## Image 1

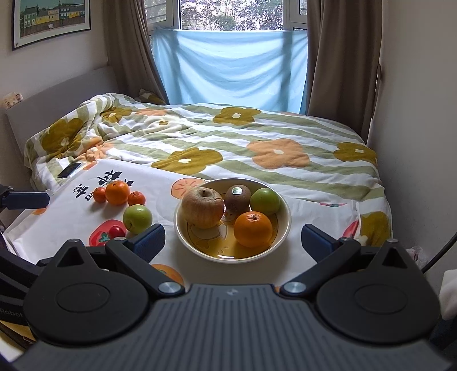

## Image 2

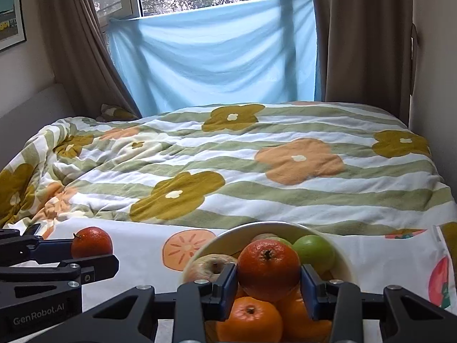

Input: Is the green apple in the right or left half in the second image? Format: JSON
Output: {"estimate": "right"}
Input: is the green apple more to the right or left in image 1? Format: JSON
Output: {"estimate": "left"}
